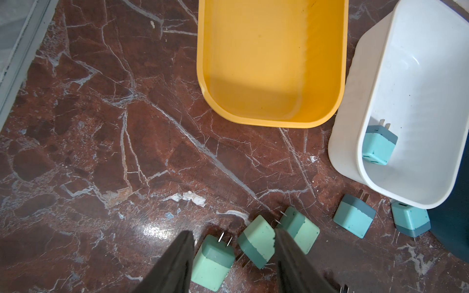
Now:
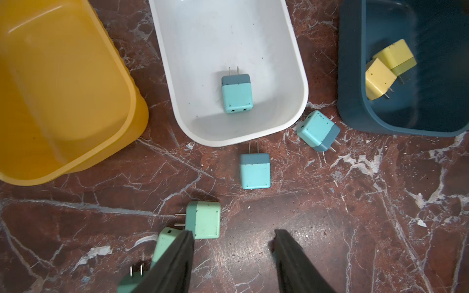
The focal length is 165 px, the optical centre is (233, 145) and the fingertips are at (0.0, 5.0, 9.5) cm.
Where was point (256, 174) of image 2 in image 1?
[359, 221]
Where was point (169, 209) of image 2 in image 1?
[268, 201]
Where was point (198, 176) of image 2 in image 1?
[305, 189]
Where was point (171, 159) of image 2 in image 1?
[293, 160]
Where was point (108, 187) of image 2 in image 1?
[231, 147]
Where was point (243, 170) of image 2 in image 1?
[352, 212]
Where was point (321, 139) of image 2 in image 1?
[415, 226]
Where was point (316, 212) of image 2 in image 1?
[369, 277]
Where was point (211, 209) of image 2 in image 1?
[314, 228]
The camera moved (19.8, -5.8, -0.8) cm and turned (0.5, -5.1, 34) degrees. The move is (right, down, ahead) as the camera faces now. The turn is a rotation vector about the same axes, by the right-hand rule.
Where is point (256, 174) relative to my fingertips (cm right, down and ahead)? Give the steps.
Same point in image 1: (359, 221)
Lens distortion: small
With the camera's turn undone = (359, 221) rotated by (-0.5, 5.1, -34) degrees = (408, 134)
Parallax in x = 408 - 256 = 152 px
Pixels from centre = 408 - 233 = 175 px
Depth = (focal length · move right - pixels from centre · move ahead) / parallax = (165 · 19.8 - 175 · (-0.8)) / 152 = (3267 - (-140)) / 152 = 3407 / 152 = 22.4 cm
Right of the camera ≈ 3.1 cm
Down from the camera ≈ 3.6 cm
Offset = (right, down, depth) - fingertips = (3.1, 3.6, 22.4) - (0.0, 5.0, 9.5) = (3.1, -1.4, 12.9) cm
Between the fingers? no
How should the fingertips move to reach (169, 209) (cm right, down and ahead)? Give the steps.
Same point in image 1: (268, 201)
Lens distortion: small
With the camera's turn undone = (268, 201) rotated by (-0.5, 5.1, -34) degrees = (310, 170)
Parallax in x = 310 - 169 = 141 px
Pixels from centre = 310 - 233 = 77 px
Depth = (focal length · move right - pixels from centre · move ahead) / parallax = (165 · 19.8 - 77 · (-0.8)) / 141 = (3267 - (-61.6)) / 141 = 3328.6 / 141 = 23.6 cm
Right of the camera ≈ -9.2 cm
Down from the camera ≈ 8.7 cm
Offset = (right, down, depth) - fingertips = (-9.2, 8.7, 23.6) - (0.0, 5.0, 9.5) = (-9.2, 3.7, 14.1) cm
Between the fingers? no
